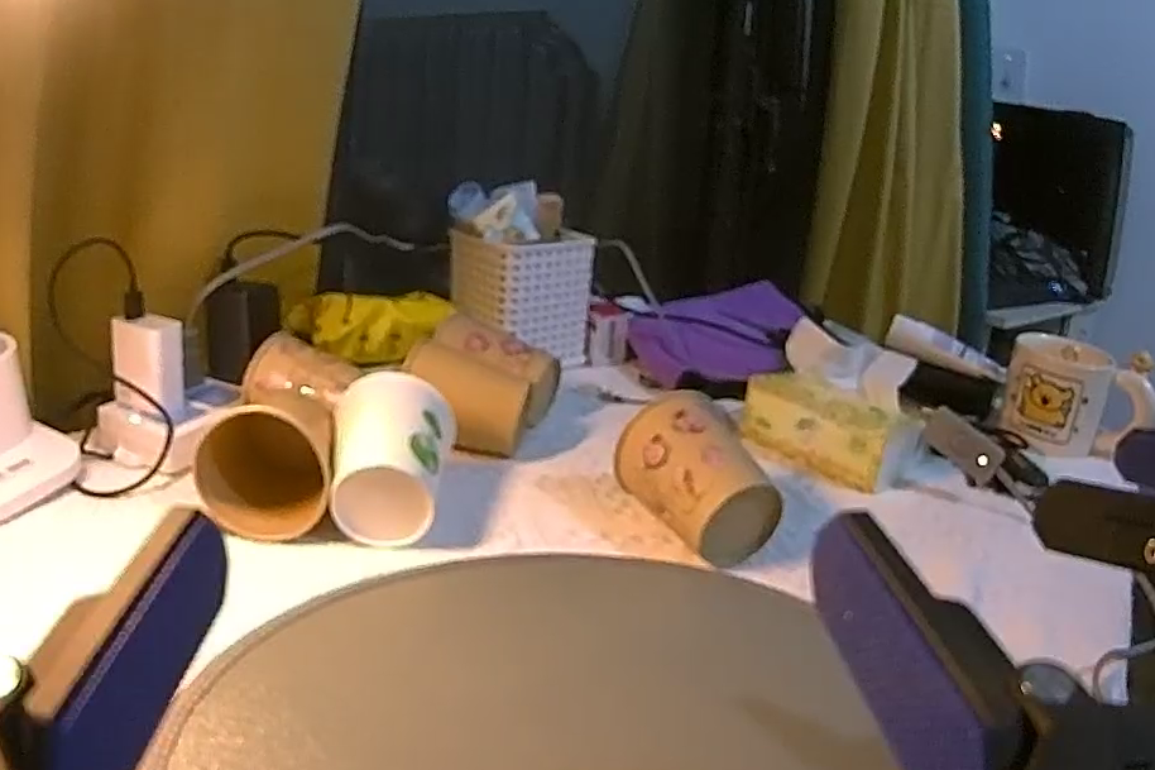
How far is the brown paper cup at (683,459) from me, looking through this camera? 0.393 m or so.
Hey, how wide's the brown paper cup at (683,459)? Best guess: 0.058 m.
